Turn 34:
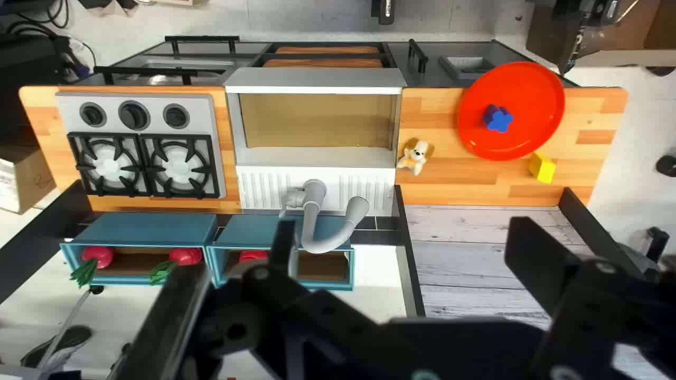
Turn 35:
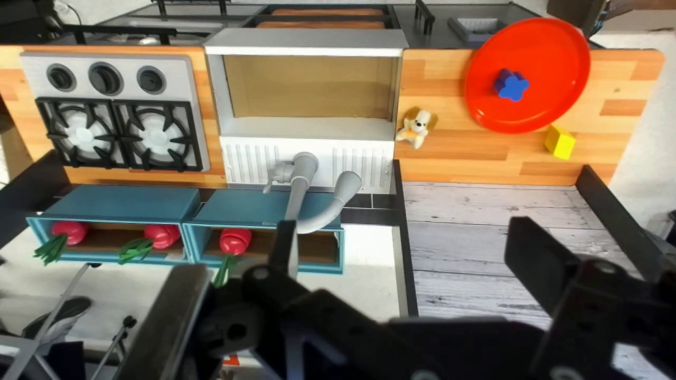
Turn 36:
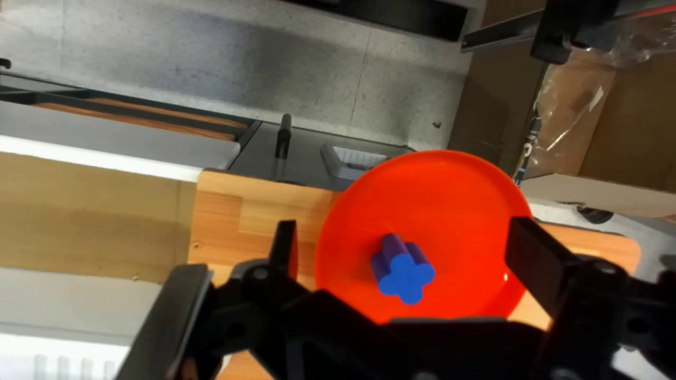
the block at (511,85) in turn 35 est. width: 5 cm
